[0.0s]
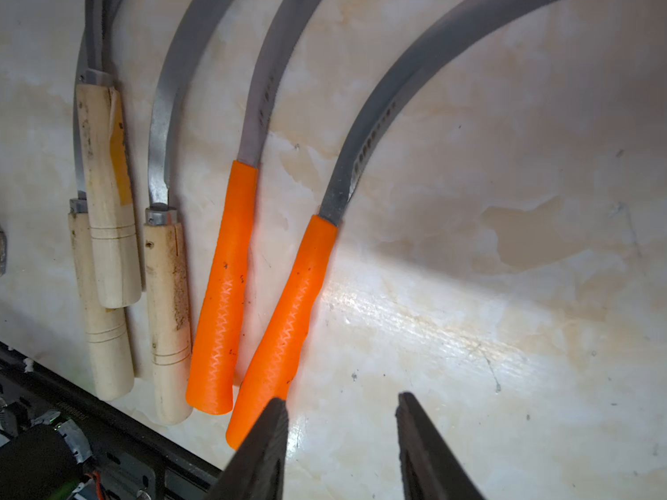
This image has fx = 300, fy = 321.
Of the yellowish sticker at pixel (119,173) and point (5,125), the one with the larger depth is point (5,125).
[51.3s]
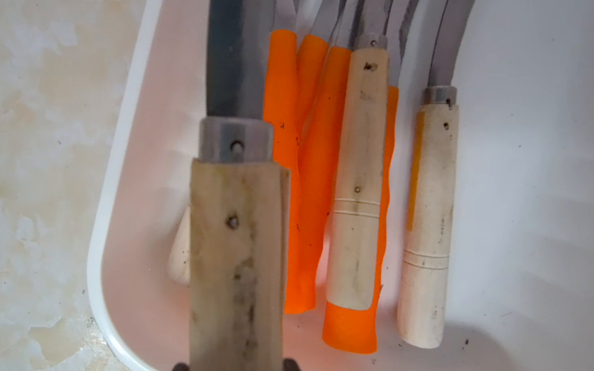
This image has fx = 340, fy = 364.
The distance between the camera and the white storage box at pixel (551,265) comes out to 8.5 inches.
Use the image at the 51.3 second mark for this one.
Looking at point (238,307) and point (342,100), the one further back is point (342,100).
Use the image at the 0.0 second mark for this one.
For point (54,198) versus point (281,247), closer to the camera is point (281,247).
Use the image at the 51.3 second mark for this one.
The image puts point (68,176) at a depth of 8.4 inches.
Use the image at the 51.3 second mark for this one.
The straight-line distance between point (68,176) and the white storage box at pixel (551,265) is 11.9 inches.
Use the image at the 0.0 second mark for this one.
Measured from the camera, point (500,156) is 5.0 inches away.
